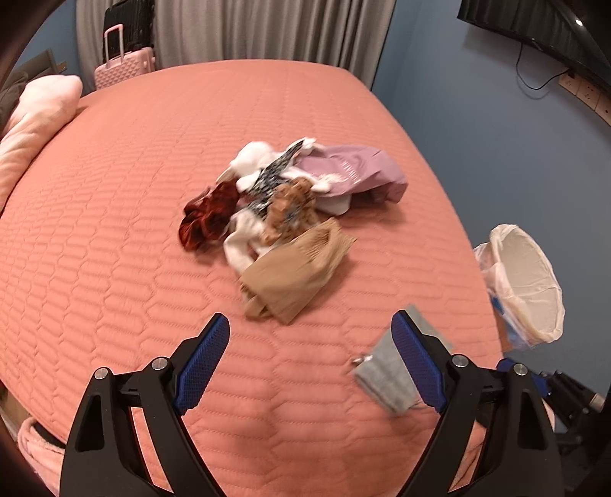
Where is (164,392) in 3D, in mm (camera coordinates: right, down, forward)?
(-48, 47, 55)

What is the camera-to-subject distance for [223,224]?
8.35 inches

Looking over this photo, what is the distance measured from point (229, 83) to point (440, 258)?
2.452 ft

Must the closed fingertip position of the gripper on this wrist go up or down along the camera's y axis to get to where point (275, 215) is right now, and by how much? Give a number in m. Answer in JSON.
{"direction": "up", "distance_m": 0.064}

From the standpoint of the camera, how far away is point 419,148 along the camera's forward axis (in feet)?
3.840

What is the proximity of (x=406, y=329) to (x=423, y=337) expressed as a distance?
0.034 feet

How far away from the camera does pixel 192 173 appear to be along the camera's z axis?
0.304 meters

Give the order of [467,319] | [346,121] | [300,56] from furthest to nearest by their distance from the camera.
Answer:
[300,56]
[346,121]
[467,319]

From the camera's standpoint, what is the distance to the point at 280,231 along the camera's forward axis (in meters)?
0.206

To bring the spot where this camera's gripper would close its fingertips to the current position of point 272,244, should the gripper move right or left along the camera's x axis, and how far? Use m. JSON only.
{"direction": "left", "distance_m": 0.033}

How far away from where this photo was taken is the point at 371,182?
243 mm

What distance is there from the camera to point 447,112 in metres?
0.882

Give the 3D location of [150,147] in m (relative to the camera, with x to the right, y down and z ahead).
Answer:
(-0.304, -0.194, 0.339)

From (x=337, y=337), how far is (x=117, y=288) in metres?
0.239

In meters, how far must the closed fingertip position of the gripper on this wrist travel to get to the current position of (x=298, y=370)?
0.088

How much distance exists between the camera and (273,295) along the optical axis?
18.5cm

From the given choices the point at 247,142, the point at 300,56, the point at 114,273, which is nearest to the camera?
the point at 114,273

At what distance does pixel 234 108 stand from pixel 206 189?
29.8cm

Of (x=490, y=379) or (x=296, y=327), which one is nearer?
(x=490, y=379)

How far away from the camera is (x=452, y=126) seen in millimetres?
869

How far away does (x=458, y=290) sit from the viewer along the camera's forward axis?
0.256m

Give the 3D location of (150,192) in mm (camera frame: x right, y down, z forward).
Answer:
(-230, -83, 275)

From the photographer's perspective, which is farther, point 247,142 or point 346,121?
point 346,121

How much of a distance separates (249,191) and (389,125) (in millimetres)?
463

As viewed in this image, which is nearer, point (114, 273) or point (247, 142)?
point (114, 273)

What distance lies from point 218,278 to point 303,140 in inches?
7.22

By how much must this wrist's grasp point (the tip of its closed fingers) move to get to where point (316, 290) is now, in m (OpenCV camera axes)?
(0.005, 0.001, 0.070)
